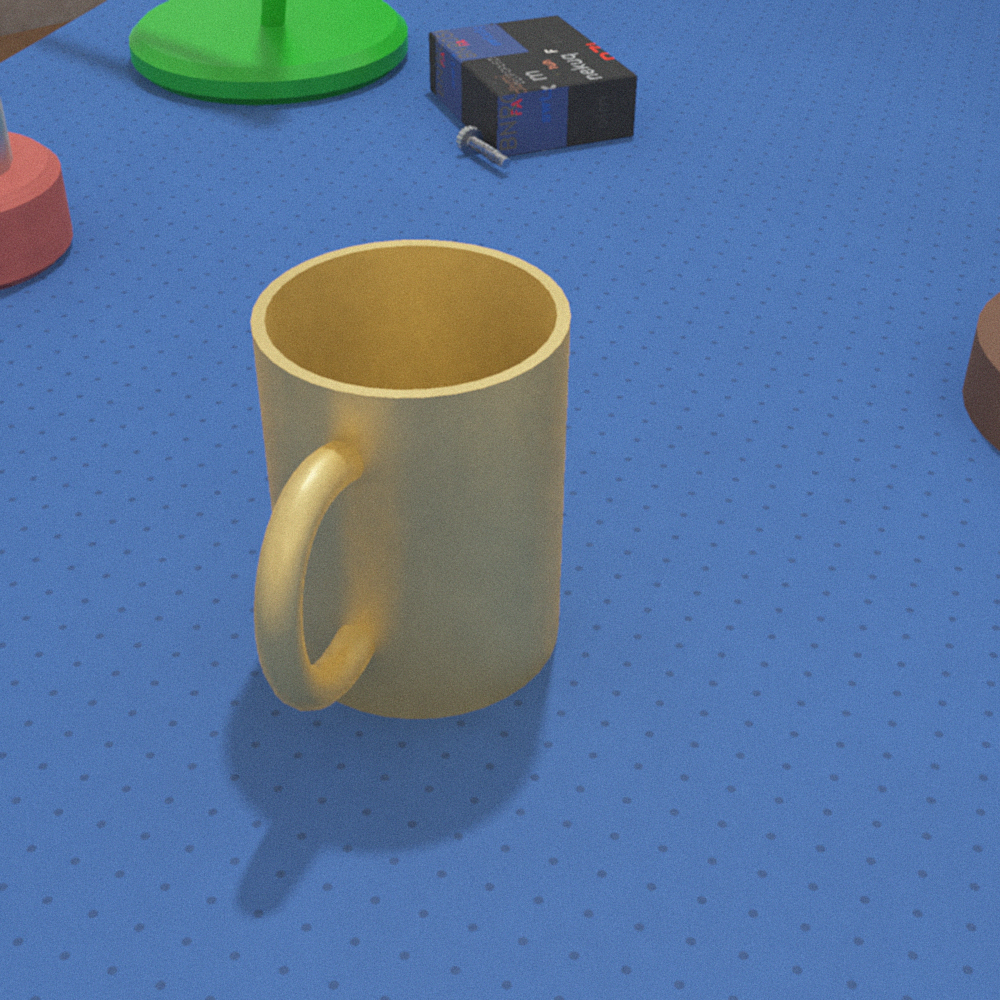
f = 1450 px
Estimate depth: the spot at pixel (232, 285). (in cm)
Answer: 53.4
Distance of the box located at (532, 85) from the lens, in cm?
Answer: 61.8
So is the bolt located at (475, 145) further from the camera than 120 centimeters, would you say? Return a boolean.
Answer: false
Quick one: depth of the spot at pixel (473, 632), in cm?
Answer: 34.3
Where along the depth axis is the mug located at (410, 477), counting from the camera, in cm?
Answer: 31.3
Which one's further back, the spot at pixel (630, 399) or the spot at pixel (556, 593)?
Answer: spot at pixel (630, 399)
